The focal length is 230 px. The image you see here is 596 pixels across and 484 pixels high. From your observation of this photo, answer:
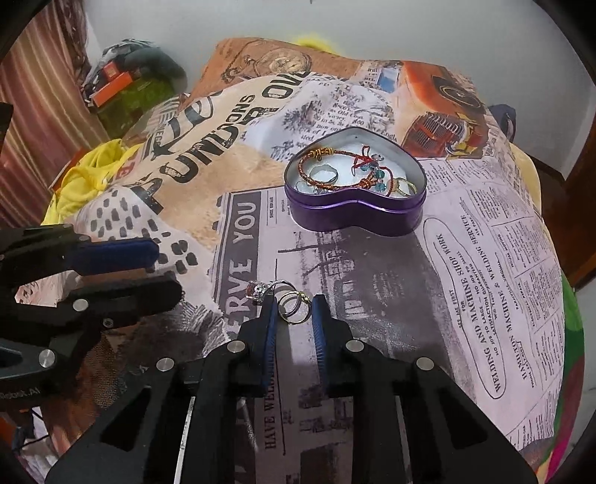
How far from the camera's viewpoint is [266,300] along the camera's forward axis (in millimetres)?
113

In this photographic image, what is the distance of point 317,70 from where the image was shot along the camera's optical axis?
15.24 inches

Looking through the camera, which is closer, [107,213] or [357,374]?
[357,374]

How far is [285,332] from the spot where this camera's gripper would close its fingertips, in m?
0.017

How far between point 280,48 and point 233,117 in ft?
1.131

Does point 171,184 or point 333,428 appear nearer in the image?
point 333,428

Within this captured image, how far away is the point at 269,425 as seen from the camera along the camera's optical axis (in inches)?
3.32

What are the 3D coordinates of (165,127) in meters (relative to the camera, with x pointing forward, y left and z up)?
(0.267, 0.182, 0.172)

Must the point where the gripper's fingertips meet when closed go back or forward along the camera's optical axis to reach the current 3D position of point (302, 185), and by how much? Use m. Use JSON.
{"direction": "forward", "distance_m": 0.024}

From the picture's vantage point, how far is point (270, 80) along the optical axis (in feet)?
0.848

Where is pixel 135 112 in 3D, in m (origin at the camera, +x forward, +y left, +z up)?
(0.903, 0.871, 0.748)

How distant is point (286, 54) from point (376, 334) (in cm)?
57.5

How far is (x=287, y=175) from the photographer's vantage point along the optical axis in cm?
15.6

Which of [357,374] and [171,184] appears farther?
[171,184]

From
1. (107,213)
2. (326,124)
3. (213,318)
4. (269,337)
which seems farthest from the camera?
(326,124)

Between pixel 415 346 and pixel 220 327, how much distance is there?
0.348 feet

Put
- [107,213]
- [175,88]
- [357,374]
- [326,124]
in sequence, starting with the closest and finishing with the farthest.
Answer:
1. [357,374]
2. [107,213]
3. [326,124]
4. [175,88]

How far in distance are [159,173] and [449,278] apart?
9.44 inches

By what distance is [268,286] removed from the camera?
0.446 feet

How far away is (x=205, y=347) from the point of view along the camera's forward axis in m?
0.114

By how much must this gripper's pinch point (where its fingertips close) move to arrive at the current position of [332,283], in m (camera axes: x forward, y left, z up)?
(0.000, -0.022, 0.015)

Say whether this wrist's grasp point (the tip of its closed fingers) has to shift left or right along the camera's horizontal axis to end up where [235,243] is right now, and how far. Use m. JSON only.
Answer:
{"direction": "left", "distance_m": 0.040}

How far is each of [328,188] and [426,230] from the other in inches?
2.99

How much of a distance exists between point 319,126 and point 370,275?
0.554 ft

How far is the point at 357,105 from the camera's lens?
223 millimetres

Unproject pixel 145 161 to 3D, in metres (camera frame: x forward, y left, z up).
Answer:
(0.231, 0.181, 0.106)

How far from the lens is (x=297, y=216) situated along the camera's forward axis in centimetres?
16.2
